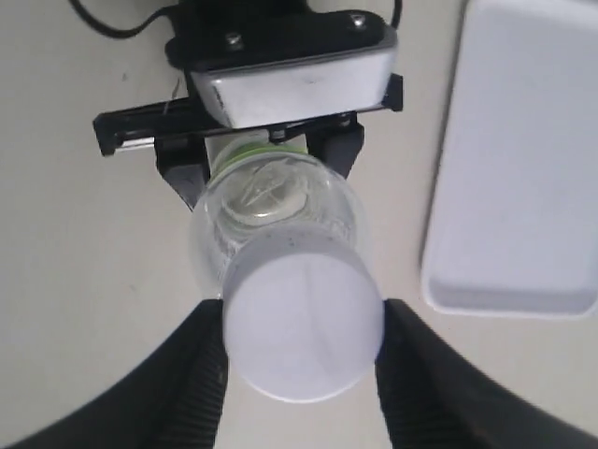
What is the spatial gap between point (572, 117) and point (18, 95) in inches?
17.23

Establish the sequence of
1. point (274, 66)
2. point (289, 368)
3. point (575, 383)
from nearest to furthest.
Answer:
point (289, 368)
point (274, 66)
point (575, 383)

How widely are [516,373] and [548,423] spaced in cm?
44.2

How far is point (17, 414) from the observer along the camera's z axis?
0.322m

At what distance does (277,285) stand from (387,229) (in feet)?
0.954

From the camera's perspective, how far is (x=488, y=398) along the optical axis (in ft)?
0.238

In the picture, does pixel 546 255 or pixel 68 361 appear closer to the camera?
pixel 68 361

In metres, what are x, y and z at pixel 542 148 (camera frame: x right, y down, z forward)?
(0.216, -0.051, 0.411)

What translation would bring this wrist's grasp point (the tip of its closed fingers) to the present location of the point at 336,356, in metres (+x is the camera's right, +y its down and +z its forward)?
(0.006, -0.005, -0.033)

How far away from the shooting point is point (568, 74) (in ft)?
1.332

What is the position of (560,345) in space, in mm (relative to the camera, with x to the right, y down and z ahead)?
(259, 138, 460)

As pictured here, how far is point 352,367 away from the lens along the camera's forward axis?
8.4 cm

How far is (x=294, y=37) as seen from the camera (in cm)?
17.3

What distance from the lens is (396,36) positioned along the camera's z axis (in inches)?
7.18

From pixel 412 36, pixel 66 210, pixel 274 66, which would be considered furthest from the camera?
pixel 412 36

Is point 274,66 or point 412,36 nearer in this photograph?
point 274,66

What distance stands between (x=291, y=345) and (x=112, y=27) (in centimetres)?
27.6

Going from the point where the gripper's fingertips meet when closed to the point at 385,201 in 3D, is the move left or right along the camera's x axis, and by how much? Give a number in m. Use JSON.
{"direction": "right", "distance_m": 0.070}

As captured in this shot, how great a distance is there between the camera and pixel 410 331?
0.311 ft

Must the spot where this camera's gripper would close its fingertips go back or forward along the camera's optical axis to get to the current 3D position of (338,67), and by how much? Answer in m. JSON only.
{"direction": "forward", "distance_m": 0.052}

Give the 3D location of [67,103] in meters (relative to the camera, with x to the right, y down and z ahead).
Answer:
(-0.148, -0.066, 0.299)

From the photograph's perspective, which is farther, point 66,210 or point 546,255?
point 546,255

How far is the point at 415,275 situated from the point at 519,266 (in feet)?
0.348

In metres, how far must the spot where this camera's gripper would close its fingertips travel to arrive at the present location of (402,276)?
0.288

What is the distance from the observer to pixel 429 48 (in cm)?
36.3

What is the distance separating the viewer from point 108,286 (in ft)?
1.069

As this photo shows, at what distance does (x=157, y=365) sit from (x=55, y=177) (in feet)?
0.864
